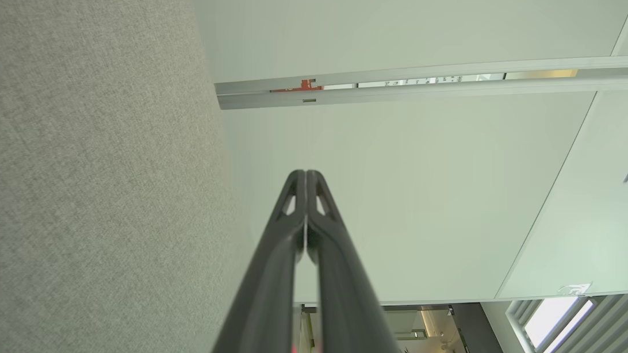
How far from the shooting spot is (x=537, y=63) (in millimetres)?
684

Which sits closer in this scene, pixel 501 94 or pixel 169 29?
pixel 169 29

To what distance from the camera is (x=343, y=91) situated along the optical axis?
730mm

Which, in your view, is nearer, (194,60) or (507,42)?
(194,60)

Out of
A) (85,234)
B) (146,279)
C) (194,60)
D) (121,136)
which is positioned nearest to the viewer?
(85,234)

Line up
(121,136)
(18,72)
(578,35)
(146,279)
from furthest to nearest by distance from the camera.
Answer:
(578,35)
(146,279)
(121,136)
(18,72)

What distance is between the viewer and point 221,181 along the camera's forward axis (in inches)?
15.43

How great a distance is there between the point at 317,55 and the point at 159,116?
52.0 centimetres

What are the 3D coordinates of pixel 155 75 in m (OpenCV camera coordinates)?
(-0.142, -0.091, 0.237)

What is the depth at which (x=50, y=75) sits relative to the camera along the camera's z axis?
5.53 inches

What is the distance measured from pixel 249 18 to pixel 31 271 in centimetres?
64.5

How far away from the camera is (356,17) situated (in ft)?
2.060

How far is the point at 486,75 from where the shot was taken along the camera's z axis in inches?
27.93

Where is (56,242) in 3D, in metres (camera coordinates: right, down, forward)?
(-0.144, 0.038, 0.146)

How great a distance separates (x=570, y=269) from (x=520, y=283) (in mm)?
179

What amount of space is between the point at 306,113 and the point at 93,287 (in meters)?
0.654

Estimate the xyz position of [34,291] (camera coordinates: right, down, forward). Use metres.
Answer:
(-0.145, 0.061, 0.134)

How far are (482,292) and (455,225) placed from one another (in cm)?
42.4

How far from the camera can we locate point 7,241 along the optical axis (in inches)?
4.78

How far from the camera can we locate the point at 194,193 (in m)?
0.304

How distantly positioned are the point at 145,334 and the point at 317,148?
66.1 centimetres

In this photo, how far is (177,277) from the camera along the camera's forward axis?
267 millimetres

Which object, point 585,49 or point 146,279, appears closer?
point 146,279
